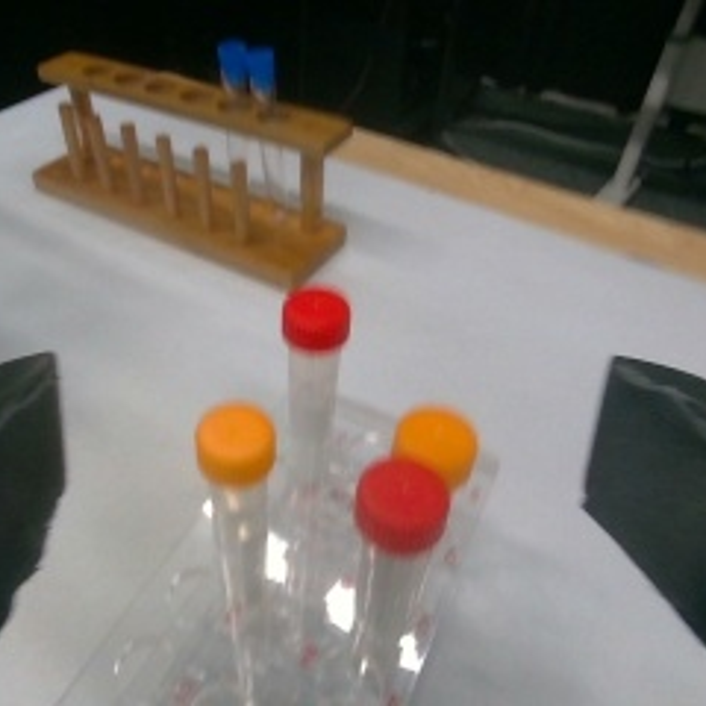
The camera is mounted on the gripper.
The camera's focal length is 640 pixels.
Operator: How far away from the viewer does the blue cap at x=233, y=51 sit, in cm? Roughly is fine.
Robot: about 37cm
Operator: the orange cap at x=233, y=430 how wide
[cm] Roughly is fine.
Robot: about 2cm
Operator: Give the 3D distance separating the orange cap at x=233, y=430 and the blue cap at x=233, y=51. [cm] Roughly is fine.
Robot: about 28cm
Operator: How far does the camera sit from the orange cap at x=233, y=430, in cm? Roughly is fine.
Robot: about 16cm
